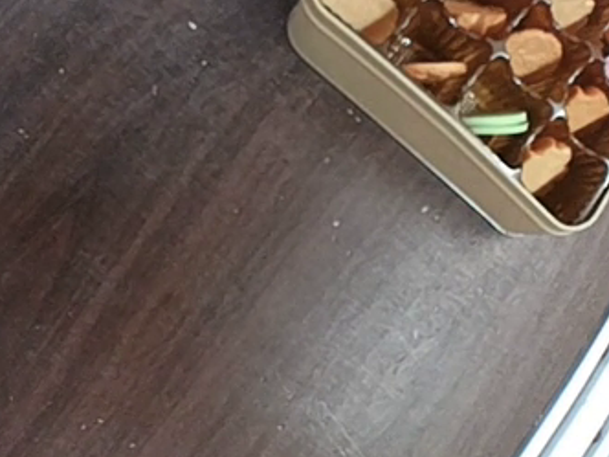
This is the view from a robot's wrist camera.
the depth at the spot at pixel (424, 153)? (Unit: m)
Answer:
The spot at pixel (424, 153) sits about 0.312 metres away.
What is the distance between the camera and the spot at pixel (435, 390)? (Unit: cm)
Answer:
It's about 32.1 centimetres away.
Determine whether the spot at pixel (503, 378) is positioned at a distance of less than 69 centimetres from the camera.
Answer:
yes
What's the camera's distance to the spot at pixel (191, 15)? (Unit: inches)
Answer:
Its depth is about 12.0 inches.
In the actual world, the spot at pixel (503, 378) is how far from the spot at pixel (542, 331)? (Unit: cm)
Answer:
The distance is about 3.6 centimetres.
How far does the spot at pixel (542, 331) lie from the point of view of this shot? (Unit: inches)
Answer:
13.2 inches from the camera.
